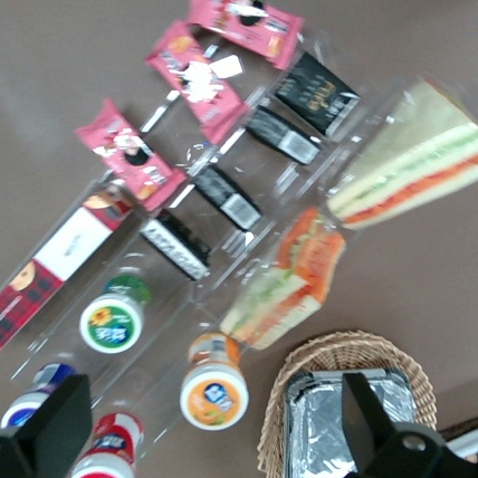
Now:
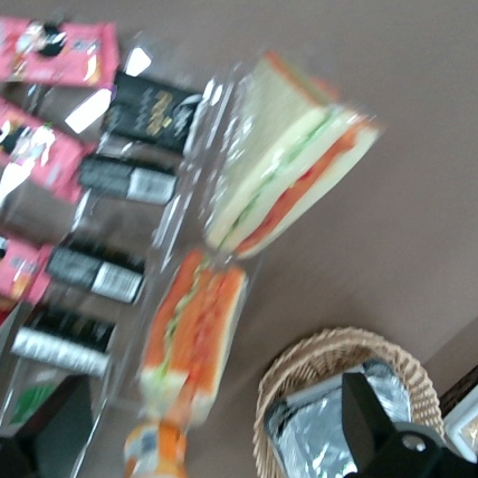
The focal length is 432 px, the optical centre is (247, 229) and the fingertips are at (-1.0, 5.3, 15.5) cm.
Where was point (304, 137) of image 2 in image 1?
[450, 144]
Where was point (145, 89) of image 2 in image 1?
[316, 75]
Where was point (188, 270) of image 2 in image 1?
[306, 219]
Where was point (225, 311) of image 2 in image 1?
[330, 257]
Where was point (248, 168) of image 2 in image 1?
[392, 154]
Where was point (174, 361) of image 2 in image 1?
[297, 270]
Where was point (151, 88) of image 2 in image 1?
[322, 76]
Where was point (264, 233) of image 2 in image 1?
[377, 212]
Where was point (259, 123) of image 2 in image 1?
[411, 125]
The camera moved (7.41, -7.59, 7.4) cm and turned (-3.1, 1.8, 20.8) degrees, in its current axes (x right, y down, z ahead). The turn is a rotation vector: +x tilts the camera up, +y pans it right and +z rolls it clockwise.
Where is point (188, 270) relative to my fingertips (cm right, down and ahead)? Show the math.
In image 1: (306, 219)
Lens distortion: small
With the camera's turn undone = (306, 219) rotated by (3.1, -1.8, -20.8) degrees = (281, 178)
Disparity in x = 281 - 188 = 93 px
Pixels from centre = 281 - 247 = 34 px
Depth = (focal length * move right - pixels from centre * move ahead) / disparity = (432 * 7.41 - 34 * 7.4) / 93 = (3201.12 - 251.6) / 93 = 2949.52 / 93 = 31.7 cm
Right of the camera = (x - centre x) * depth / focal length = (188 - 247) * 31.7 / 432 = -4.3 cm
Down from the camera = (y - centre y) * depth / focal length = (270 - 229) * 31.7 / 432 = 3.0 cm
Offset = (right, down, depth) - fingertips = (-4.3, 3.0, 31.7) - (-1.0, 5.3, 15.5) = (-3.3, -2.3, 16.2) cm
Between the fingers? no
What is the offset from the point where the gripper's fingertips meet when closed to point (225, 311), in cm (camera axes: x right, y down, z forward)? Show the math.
In image 1: (330, 257)
Lens distortion: small
With the camera's turn undone = (330, 257) rotated by (3.1, -1.8, -20.8) degrees = (317, 205)
Disparity in y = 205 - 311 = -106 px
Pixels from centre = 205 - 229 = -24 px
Depth = (focal length * move down - pixels from centre * move ahead) / disparity = (432 * (-7.59) - (-24) * 7.4) / (-106) = (-3278.88 - (-177.6)) / (-106) = -3101.28 / (-106) = 29.3 cm
Right of the camera = (x - centre x) * depth / focal length = (225 - 247) * 29.3 / 432 = -1.5 cm
Down from the camera = (y - centre y) * depth / focal length = (311 - 229) * 29.3 / 432 = 5.6 cm
Offset = (right, down, depth) - fingertips = (-1.5, 5.6, 29.3) - (-1.0, 5.3, 15.5) = (-0.5, 0.3, 13.8) cm
Between the fingers? no
